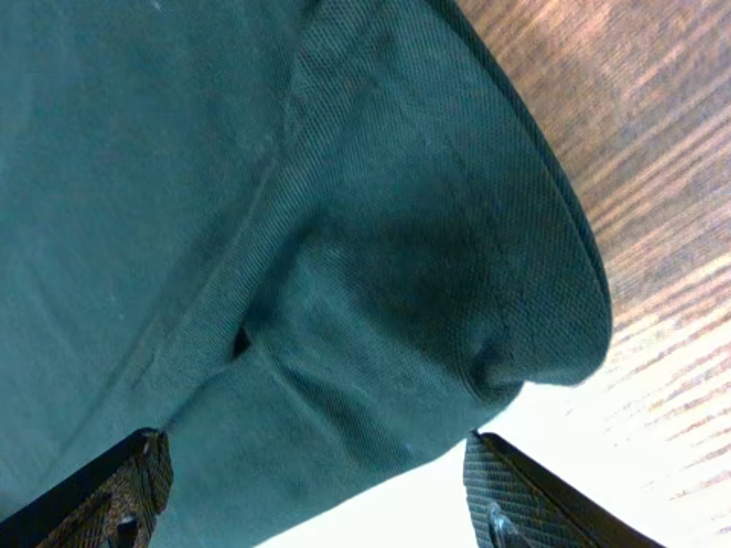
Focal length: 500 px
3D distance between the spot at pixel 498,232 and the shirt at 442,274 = 1.6 cm
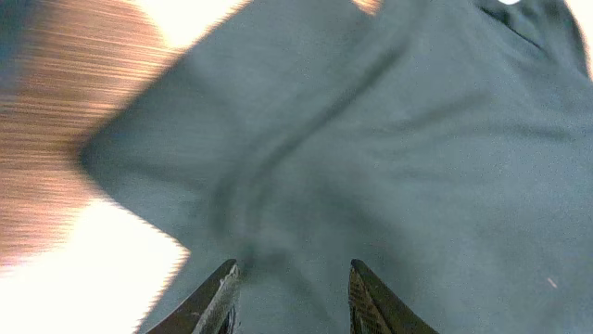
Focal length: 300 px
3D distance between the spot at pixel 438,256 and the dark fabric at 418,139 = 8.7 cm
